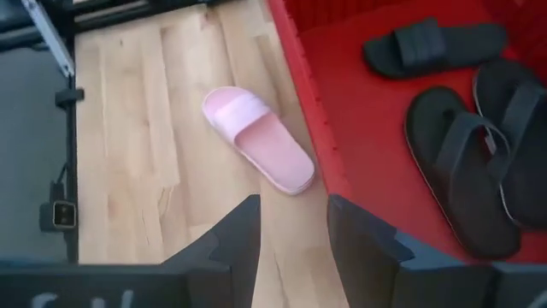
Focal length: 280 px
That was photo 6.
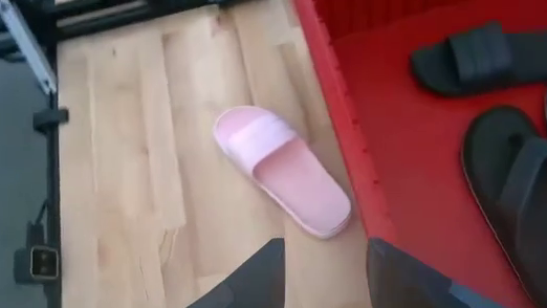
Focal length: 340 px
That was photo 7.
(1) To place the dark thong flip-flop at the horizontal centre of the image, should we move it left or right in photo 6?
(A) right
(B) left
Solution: (B) left
